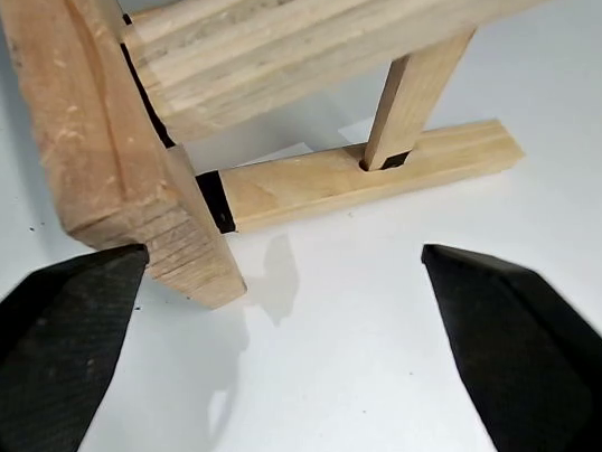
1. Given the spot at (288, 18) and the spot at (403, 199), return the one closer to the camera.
spot at (288, 18)
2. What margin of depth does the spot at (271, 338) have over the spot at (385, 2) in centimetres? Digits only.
9.6
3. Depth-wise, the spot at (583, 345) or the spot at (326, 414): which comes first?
spot at (583, 345)
